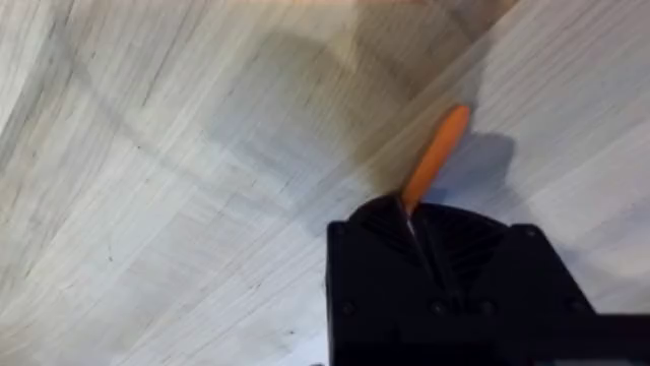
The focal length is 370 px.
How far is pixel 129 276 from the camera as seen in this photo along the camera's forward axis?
0.239 meters

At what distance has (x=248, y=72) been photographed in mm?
167

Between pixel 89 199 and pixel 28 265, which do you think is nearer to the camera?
pixel 89 199

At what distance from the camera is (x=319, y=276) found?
23.4 cm

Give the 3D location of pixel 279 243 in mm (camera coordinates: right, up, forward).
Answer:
(-25, -34, 221)

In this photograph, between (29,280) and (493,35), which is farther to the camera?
(29,280)

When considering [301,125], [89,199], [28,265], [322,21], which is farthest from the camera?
[28,265]

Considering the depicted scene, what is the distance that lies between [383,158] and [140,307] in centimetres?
19.6

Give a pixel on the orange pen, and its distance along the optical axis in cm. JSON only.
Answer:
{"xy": [438, 158], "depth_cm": 18.3}

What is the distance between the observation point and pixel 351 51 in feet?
0.530

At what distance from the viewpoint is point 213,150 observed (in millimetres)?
189

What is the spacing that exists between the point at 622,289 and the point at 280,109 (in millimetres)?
244

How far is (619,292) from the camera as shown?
0.240 meters

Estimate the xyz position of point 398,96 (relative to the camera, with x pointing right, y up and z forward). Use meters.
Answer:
(0.035, 0.042, 0.171)

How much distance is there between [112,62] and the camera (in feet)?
0.544

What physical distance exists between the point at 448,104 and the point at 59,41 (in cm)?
17.6

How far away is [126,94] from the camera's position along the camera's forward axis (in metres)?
0.174

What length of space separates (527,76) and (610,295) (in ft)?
0.560
